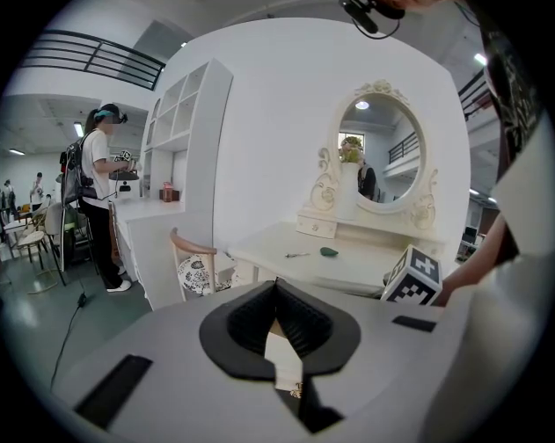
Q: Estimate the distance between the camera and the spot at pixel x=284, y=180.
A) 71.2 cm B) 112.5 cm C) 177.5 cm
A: A) 71.2 cm
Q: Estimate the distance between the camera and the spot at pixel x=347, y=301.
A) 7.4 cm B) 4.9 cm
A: A) 7.4 cm
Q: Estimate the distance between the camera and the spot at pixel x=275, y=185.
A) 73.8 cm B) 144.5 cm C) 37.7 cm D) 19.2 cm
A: A) 73.8 cm
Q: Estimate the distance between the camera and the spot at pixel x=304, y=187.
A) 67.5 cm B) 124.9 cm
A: A) 67.5 cm
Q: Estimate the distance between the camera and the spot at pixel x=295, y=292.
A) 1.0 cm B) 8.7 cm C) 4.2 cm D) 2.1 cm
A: B) 8.7 cm
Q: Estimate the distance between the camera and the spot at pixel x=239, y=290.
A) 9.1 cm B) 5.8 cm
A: A) 9.1 cm
